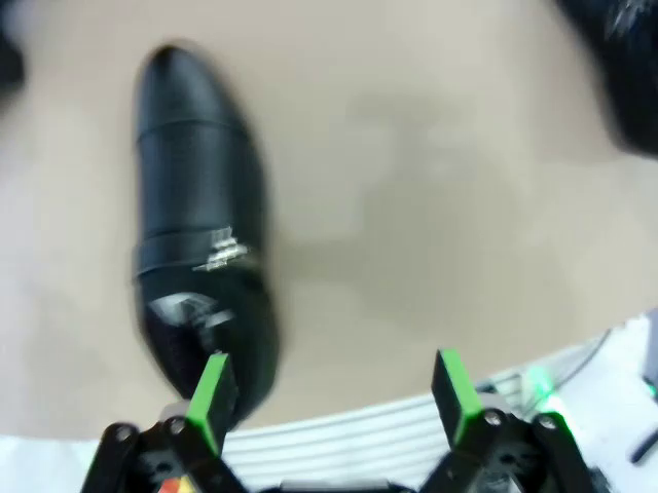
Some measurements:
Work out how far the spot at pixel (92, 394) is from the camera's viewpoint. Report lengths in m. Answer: Approximately 0.344 meters.
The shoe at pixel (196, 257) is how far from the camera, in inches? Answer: 7.9 inches from the camera.
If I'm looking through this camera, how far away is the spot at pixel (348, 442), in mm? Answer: Roughly 504 millimeters from the viewpoint.
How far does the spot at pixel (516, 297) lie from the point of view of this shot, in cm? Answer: Roughly 28.7 centimeters.
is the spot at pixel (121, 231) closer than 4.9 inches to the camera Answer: No
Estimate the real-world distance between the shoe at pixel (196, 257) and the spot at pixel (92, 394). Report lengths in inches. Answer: Roughly 11.4 inches.
